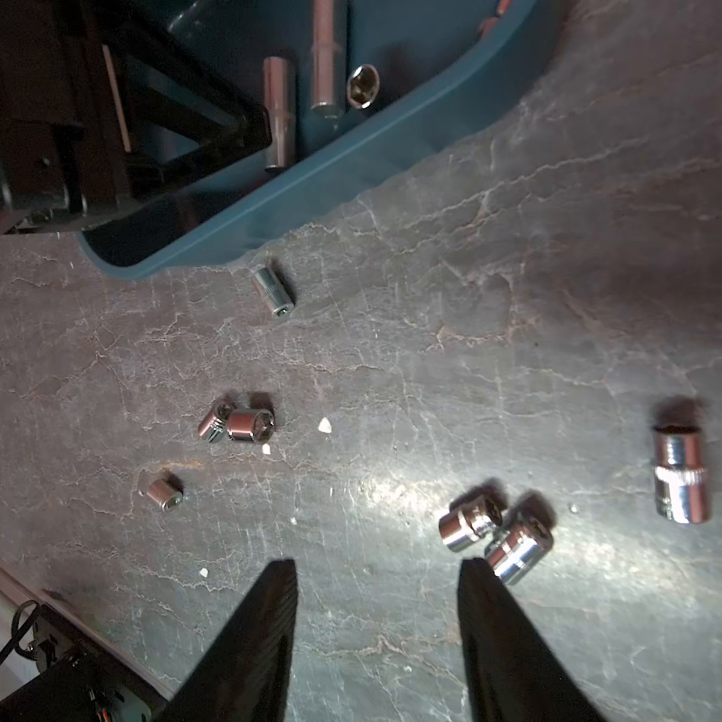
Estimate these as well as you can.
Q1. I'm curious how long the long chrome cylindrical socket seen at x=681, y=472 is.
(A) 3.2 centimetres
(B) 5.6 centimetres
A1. (A)

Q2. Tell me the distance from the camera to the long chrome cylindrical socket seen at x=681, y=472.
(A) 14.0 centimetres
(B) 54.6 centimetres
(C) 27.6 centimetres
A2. (A)

